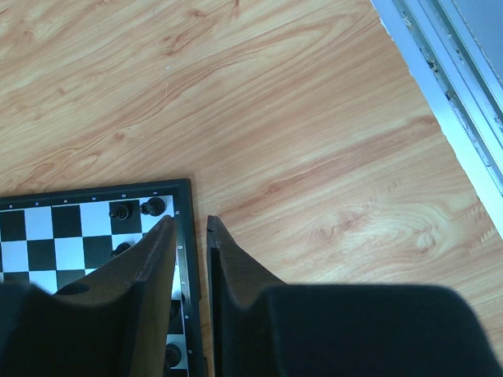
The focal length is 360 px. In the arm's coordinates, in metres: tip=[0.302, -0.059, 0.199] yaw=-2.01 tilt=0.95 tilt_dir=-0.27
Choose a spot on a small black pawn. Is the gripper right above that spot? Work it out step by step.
Small black pawn: at (153, 208)
Where the gripper would land: (243, 210)
Offset right in the image ~ -0.078 m
Offset up in the image ~ 0.002 m
Image right, in the arm's axes = (cos(yaw), sin(yaw)) = (cos(-2.01), sin(-2.01)) = (-0.425, -0.905)
Image up, in the arm's axes = (-sin(yaw), cos(yaw)) = (0.905, -0.425)
Move = offset right * image right + offset up * image up = -0.078 * (-0.425, -0.905) + 0.002 * (0.905, -0.425) = (0.035, 0.070) m
New position = tip + move = (0.302, -0.059) + (0.035, 0.070) = (0.337, 0.011) m
Distance to move = sqrt(0.035**2 + 0.070**2) = 0.078 m
Lined up (within 0.02 m)? 0.078 >= 0.02, so no
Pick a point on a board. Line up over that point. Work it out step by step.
Board: at (58, 236)
Where the gripper would land: (243, 210)
Offset right in the image ~ -0.183 m
Offset up in the image ~ -0.027 m
Image right, in the arm's axes = (cos(yaw), sin(yaw)) = (cos(-2.01), sin(-2.01)) = (-0.425, -0.905)
Image up, in the arm's axes = (-sin(yaw), cos(yaw)) = (0.905, -0.425)
Move = offset right * image right + offset up * image up = -0.183 * (-0.425, -0.905) + (-0.027) * (0.905, -0.425) = (0.053, 0.177) m
New position = tip + move = (0.302, -0.059) + (0.053, 0.177) = (0.355, 0.118) m
Distance to move = sqrt(0.053**2 + 0.177**2) = 0.185 m
Lined up already (within 0.02 m)? 0.185 >= 0.02, so no
